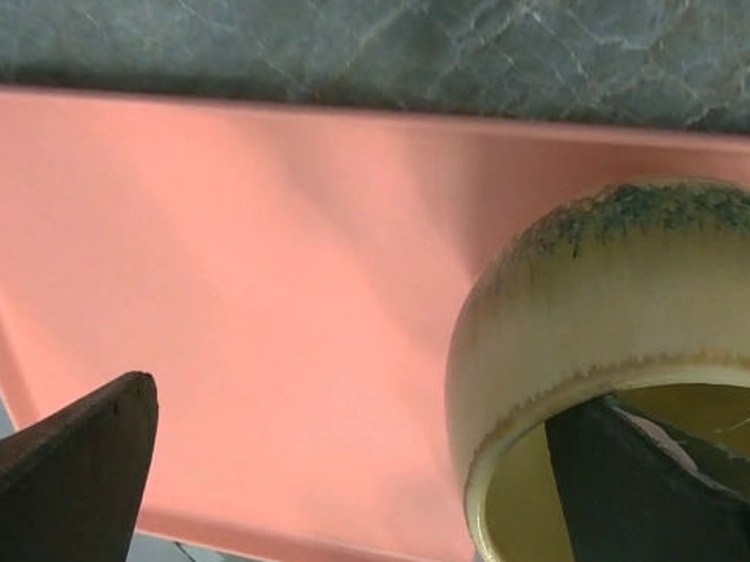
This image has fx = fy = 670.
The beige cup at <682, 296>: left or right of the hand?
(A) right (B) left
A

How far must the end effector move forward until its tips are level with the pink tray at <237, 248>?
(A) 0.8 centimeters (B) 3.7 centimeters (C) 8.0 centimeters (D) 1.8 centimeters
C

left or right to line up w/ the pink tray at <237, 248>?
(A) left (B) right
A

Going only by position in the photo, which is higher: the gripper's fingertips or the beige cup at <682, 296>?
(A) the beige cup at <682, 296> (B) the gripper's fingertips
A

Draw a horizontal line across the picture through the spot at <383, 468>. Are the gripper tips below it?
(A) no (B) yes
A

